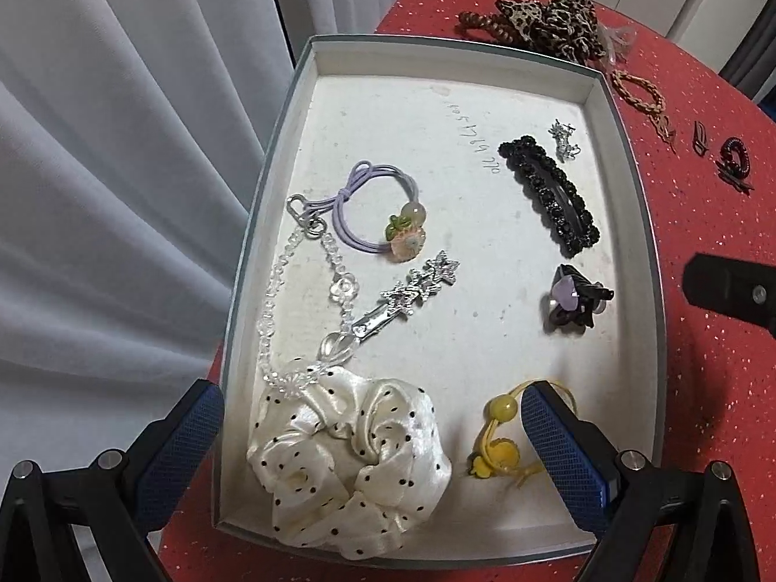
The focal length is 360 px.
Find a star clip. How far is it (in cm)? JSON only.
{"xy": [414, 290], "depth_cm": 18.1}
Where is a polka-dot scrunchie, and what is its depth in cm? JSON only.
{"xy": [350, 460], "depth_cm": 14.8}
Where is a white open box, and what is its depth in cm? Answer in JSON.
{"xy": [450, 115], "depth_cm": 21.4}
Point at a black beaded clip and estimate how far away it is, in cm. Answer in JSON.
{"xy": [550, 196], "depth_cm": 18.6}
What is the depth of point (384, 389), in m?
0.14
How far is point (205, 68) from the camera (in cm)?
28.1
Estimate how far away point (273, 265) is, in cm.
19.0
